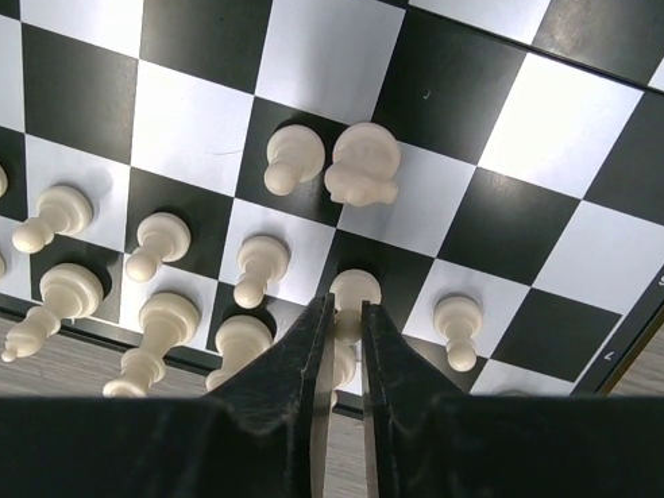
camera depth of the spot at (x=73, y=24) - 14 cm
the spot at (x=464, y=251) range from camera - 16 cm
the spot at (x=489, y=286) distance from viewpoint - 16 cm
